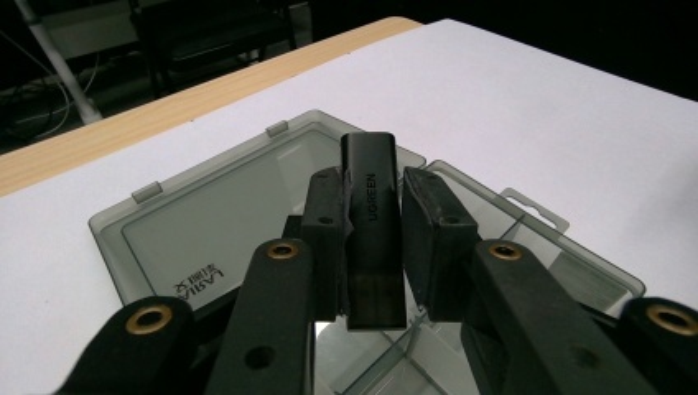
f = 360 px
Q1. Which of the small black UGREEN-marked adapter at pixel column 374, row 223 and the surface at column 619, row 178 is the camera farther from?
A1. surface at column 619, row 178

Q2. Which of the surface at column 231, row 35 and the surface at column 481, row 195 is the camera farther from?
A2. surface at column 231, row 35

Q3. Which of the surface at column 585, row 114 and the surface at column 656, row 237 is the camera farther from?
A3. surface at column 585, row 114

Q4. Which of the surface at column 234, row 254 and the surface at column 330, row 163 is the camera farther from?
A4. surface at column 330, row 163

